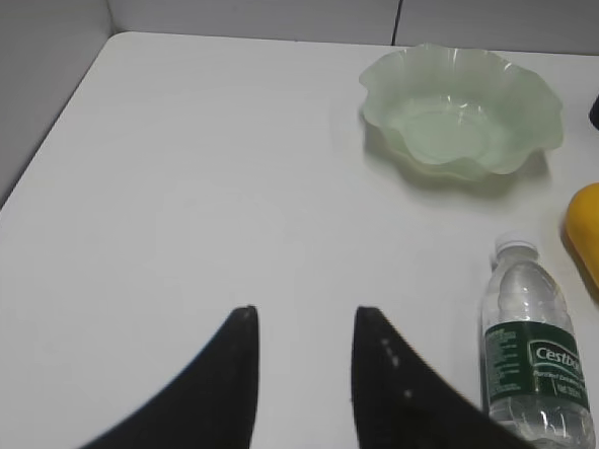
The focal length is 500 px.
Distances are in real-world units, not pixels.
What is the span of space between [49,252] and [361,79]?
0.351 metres

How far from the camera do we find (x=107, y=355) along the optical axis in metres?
0.375

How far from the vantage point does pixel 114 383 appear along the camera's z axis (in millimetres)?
361

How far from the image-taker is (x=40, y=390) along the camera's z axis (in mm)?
356

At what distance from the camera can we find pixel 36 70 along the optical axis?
0.512 meters

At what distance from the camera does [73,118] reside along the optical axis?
0.559 meters

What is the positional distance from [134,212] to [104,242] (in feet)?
0.134

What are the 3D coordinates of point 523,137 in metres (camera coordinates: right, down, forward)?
(0.231, -0.090, 0.519)

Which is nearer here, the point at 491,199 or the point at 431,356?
the point at 431,356

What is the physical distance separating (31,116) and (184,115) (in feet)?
0.510

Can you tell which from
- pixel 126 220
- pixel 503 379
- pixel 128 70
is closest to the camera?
pixel 503 379

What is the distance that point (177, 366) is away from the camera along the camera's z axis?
0.371 metres

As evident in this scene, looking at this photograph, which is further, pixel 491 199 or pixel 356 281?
pixel 491 199

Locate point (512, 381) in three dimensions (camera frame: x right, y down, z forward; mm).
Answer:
(134, 99, 321)

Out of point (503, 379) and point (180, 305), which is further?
point (180, 305)

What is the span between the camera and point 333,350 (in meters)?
0.384

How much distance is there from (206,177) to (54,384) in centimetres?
23.0

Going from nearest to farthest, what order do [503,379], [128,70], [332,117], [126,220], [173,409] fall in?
[173,409] → [503,379] → [126,220] → [332,117] → [128,70]

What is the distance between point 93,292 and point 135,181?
0.427ft

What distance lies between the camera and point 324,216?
474 millimetres

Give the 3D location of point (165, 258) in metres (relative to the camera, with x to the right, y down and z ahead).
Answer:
(-0.116, 0.030, 0.434)

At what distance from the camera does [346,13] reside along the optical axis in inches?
25.80

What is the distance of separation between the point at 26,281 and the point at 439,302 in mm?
341
